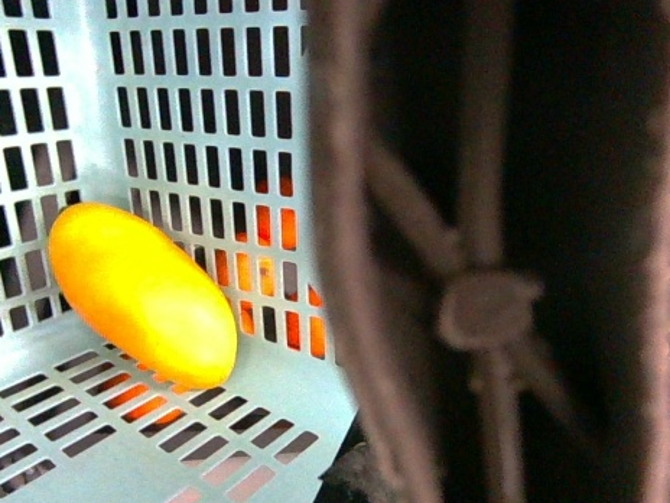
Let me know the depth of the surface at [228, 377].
Approximately 12.0in.
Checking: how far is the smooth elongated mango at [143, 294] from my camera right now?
Approximately 11.5in.
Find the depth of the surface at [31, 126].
Approximately 11.9in.
